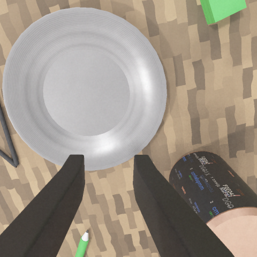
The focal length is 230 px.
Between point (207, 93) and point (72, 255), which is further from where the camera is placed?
point (72, 255)

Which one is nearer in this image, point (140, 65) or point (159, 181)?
point (159, 181)

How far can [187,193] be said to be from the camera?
22.9 centimetres

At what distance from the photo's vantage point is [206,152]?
0.898 ft

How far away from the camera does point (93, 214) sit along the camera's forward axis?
308 mm

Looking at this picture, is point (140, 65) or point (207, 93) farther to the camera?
point (207, 93)

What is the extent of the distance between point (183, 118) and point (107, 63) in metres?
0.107

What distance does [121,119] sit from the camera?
0.260 meters

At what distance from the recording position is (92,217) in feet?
1.016

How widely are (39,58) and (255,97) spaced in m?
0.238

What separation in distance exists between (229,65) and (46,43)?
19.2cm

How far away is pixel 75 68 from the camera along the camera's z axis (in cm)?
23.8

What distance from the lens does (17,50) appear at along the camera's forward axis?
0.215m

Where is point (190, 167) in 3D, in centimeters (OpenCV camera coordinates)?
(6.7, 4.3, 25.3)

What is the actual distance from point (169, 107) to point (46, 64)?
0.467 feet

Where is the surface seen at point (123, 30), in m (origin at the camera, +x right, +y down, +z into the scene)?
(-0.005, -0.093, 0.216)

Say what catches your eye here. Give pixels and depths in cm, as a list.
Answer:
- can (228,205): 18.7 cm
- plate (85,88): 24.6 cm

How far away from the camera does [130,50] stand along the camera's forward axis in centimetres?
22.6
